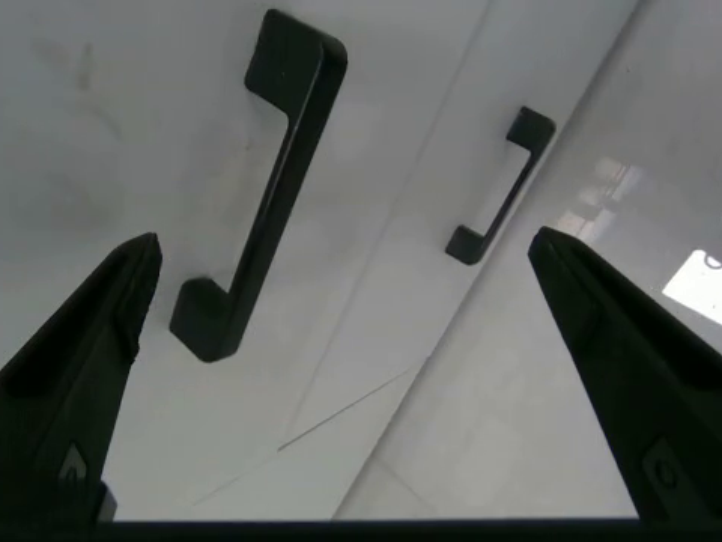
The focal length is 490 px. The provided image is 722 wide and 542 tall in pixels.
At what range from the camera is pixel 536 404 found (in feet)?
1.77

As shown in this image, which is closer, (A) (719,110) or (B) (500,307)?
(A) (719,110)

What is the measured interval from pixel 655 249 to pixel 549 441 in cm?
22.1

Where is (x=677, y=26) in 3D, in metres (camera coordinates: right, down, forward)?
(0.256, -0.199, 0.432)

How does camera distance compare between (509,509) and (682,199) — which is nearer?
(682,199)

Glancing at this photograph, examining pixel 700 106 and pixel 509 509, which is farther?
pixel 509 509

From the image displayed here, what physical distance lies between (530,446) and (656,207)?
272 millimetres

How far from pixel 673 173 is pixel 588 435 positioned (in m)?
0.26

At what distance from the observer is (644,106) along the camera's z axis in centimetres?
45.2

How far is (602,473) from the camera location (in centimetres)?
51.2

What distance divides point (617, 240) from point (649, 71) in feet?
0.47

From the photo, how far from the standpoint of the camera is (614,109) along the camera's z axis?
46.5cm

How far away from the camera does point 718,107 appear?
0.43 metres

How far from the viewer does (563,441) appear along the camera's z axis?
0.53m

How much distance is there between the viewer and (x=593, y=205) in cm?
48.5

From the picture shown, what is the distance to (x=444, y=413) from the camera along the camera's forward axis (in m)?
0.60

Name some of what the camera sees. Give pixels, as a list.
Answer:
- black drawer handle (269, 197)
- smaller drawer handle (530, 130)

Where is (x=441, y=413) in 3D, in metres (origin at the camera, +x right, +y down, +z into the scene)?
(0.096, 0.171, 0.605)
